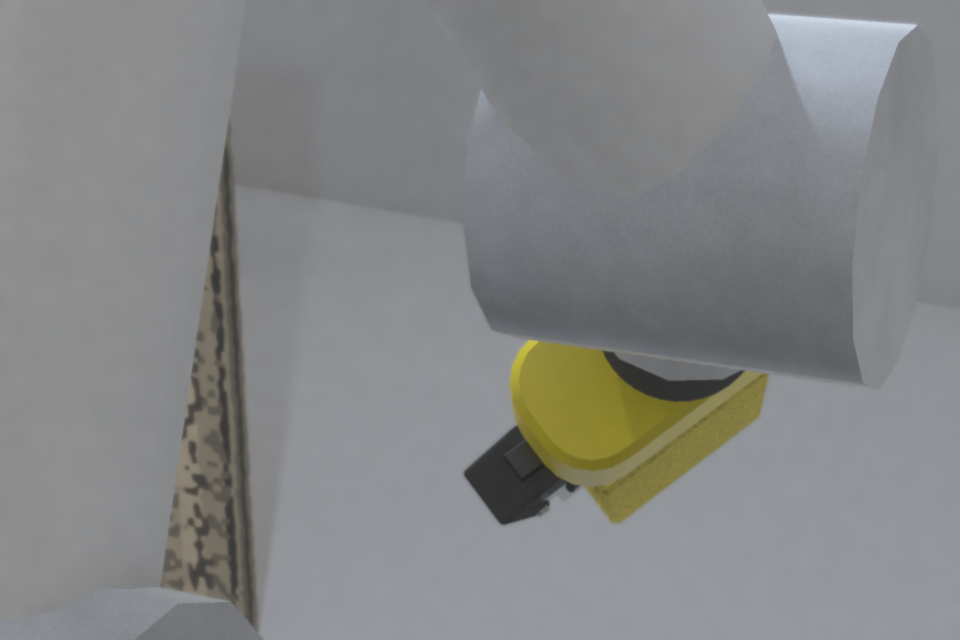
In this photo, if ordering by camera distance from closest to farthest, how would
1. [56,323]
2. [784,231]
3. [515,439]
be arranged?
[56,323], [784,231], [515,439]

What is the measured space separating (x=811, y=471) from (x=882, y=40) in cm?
271.6

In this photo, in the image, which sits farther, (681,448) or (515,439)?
(681,448)

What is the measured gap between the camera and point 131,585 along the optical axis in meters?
0.356

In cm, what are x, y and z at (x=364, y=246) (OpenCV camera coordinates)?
(-23.4, -14.9, 418.0)

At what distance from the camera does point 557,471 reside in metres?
0.634

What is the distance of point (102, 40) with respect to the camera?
1.122ft

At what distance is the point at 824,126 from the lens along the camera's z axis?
1.434ft

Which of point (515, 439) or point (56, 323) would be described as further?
point (515, 439)

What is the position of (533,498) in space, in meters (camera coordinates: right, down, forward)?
(0.017, 0.057, 0.654)

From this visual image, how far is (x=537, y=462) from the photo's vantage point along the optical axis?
647 millimetres

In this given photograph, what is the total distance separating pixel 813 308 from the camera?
0.443 meters

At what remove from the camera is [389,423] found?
3.312 m

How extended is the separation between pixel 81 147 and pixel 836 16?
11.525 ft

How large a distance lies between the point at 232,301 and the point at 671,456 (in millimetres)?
1799

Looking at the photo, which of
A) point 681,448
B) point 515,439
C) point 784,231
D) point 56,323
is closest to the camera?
point 56,323

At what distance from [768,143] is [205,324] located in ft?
6.823

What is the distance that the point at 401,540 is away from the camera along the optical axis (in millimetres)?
2913

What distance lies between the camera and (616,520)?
0.791 meters

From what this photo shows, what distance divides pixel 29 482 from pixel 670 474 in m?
0.457

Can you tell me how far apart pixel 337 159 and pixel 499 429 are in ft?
4.304

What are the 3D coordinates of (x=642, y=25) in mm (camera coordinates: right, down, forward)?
(34, -61, 428)

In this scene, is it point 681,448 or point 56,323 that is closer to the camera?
point 56,323
